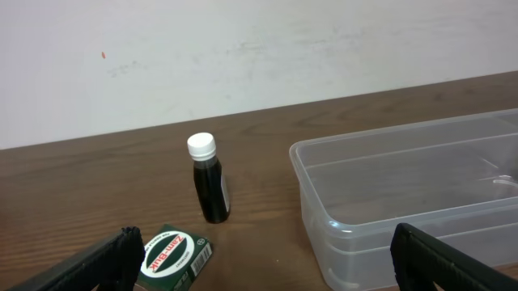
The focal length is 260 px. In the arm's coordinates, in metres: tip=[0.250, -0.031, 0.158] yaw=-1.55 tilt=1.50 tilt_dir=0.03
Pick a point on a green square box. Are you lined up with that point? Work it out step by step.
Green square box: at (174, 258)
Where the gripper would land if it went straight down: below the image
Gap right in the image ≈ -0.101 m
Gap up in the image ≈ 0.111 m
Image right, in the arm's axes = (cos(yaw), sin(yaw)) = (cos(-1.55), sin(-1.55)) = (0.021, -1.000)
Image up, in the arm's axes = (-sin(yaw), cos(yaw)) = (1.000, 0.021)
Move = gap right × image right + gap up × image up = -0.101 × (0.021, -1.000) + 0.111 × (1.000, 0.021) = (0.109, 0.103) m
Target = tip + move = (0.250, -0.031) + (0.109, 0.103) = (0.359, 0.072) m
Distance to move = √(0.109² + 0.103²) = 0.150 m
Lined up (within 0.02 m)? 0.150 ≥ 0.02, so no
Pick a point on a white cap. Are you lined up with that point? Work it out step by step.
White cap: at (201, 146)
Where the gripper would land if it went straight down: below the image
Gap right in the image ≈ -0.070 m
Gap up in the image ≈ 0.189 m
Image right, in the arm's axes = (cos(yaw), sin(yaw)) = (cos(-1.55), sin(-1.55)) = (0.021, -1.000)
Image up, in the arm's axes = (-sin(yaw), cos(yaw)) = (1.000, 0.021)
Move = gap right × image right + gap up × image up = -0.070 × (0.021, -1.000) + 0.189 × (1.000, 0.021) = (0.188, 0.074) m
Target = tip + move = (0.250, -0.031) + (0.188, 0.074) = (0.438, 0.043) m
Distance to move = √(0.188² + 0.074²) = 0.202 m
Lined up (within 0.02 m)? 0.202 ≥ 0.02, so no
